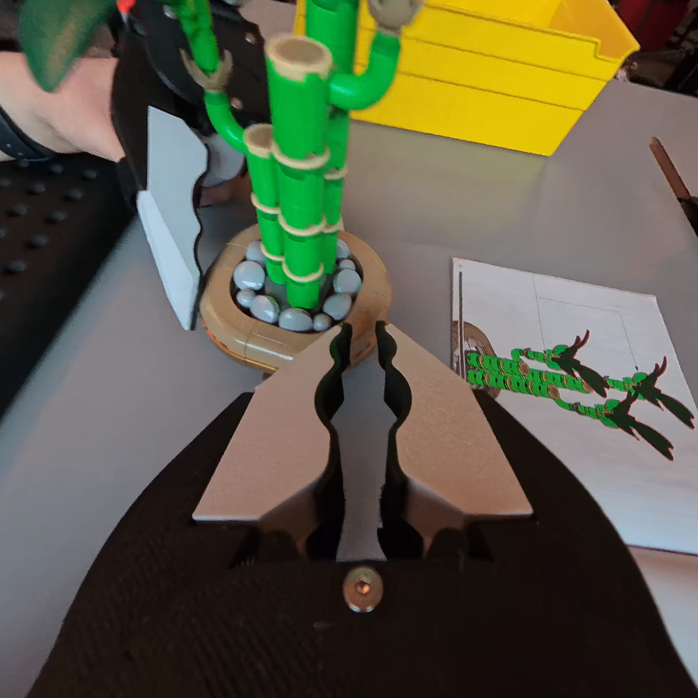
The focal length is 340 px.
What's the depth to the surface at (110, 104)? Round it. Somewhere near 0.16 m.
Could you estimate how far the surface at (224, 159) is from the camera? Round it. Roughly 0.21 m from the viewpoint.
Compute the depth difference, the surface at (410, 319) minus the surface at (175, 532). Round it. The surface at (410, 319) sits 0.18 m further back.
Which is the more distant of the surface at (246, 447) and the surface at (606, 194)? The surface at (606, 194) is further.
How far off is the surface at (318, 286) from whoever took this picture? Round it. Looks like 0.16 m.
